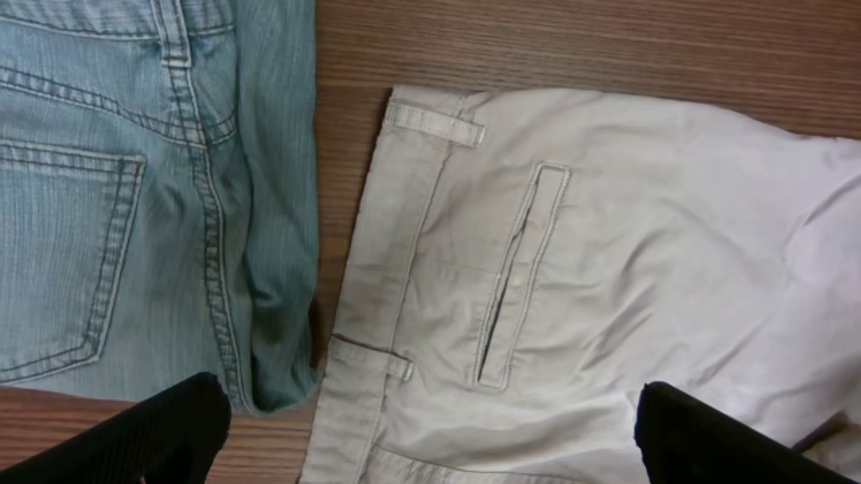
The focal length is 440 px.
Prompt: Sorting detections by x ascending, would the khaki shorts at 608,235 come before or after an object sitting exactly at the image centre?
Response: after

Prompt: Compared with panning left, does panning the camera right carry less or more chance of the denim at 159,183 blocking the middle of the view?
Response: less

